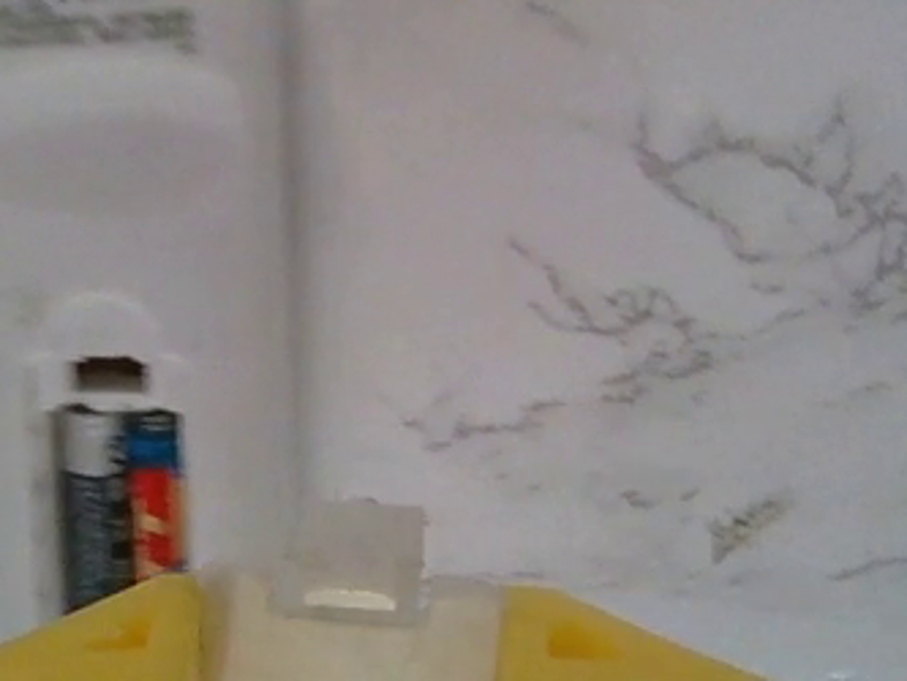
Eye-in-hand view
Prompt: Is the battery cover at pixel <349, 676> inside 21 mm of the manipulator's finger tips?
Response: Yes.

